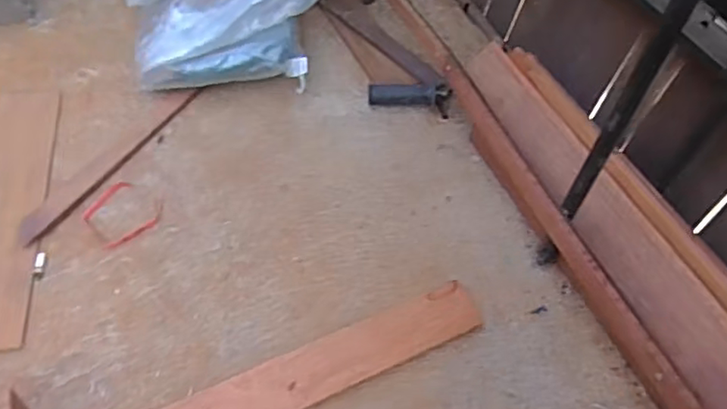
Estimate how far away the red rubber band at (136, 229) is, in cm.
79.9
